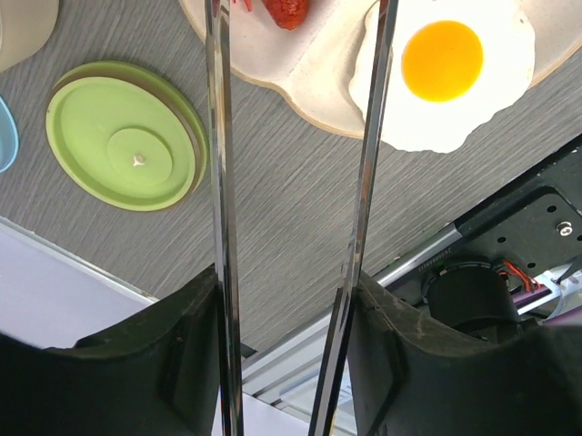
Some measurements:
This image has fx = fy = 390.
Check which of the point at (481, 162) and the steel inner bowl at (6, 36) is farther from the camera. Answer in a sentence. Measured from the camera, the farther of the point at (481, 162) and the steel inner bowl at (6, 36) is the point at (481, 162).
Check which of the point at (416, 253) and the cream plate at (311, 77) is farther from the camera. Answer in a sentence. Measured from the camera, the farther of the point at (416, 253) and the cream plate at (311, 77) is the point at (416, 253).
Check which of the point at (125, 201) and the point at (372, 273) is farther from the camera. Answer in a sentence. Measured from the camera, the farther of the point at (125, 201) and the point at (372, 273) is the point at (372, 273).
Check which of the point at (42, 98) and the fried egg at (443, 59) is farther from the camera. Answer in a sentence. Measured from the camera, the farther of the point at (42, 98) and the fried egg at (443, 59) is the point at (42, 98).
